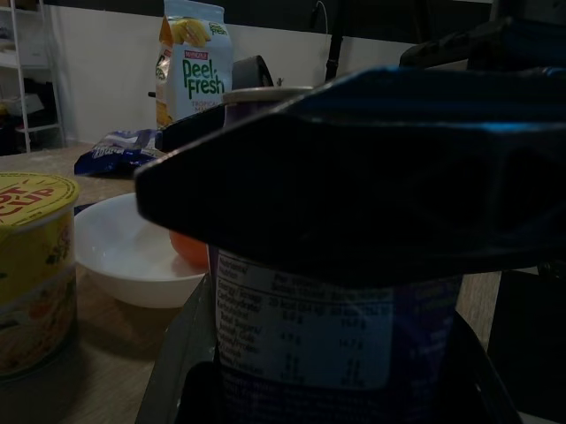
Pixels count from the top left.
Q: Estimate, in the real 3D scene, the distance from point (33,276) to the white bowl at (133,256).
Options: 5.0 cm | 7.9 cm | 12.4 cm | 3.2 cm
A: 12.4 cm
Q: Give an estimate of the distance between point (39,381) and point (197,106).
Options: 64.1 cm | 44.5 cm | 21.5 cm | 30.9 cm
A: 30.9 cm
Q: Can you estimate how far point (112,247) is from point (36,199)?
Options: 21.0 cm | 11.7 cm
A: 11.7 cm
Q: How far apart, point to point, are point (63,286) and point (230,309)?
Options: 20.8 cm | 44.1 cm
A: 20.8 cm
